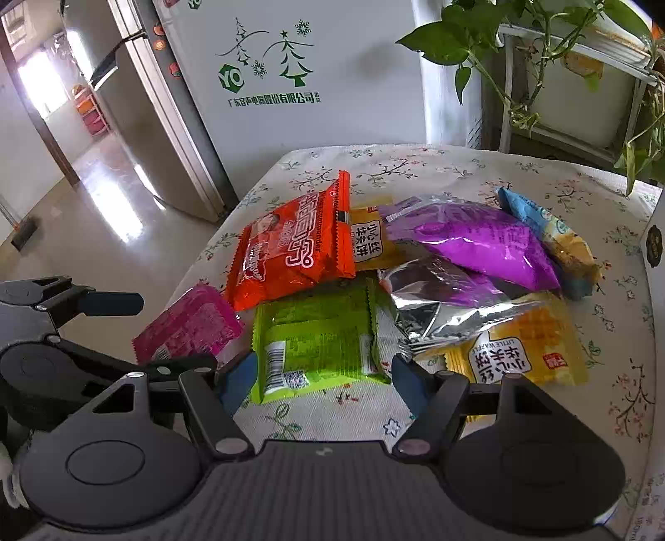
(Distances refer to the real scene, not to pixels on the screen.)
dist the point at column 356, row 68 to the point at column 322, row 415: 36.1 centimetres
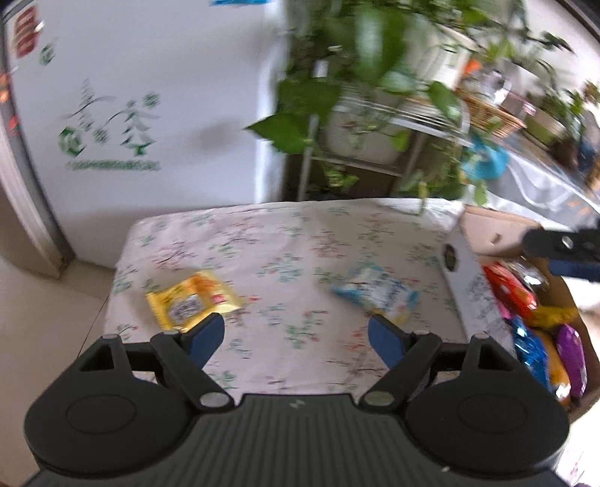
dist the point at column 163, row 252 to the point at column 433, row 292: 34.5 centimetres
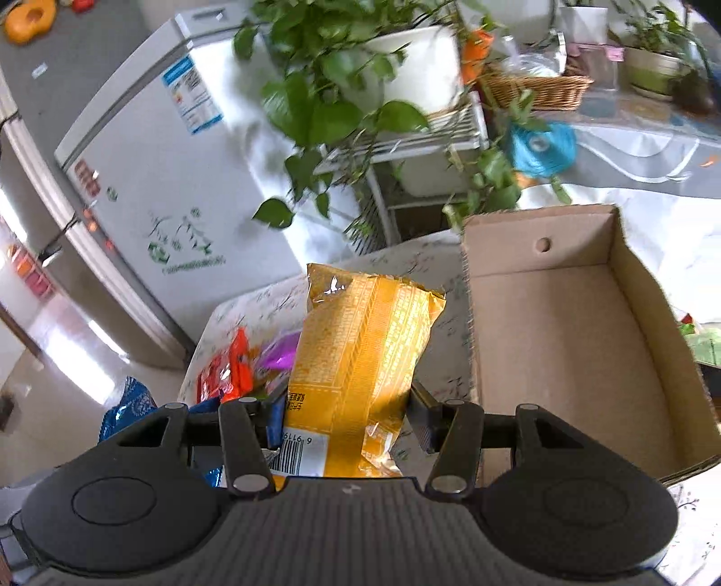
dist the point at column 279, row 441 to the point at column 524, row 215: 32.9 centimetres
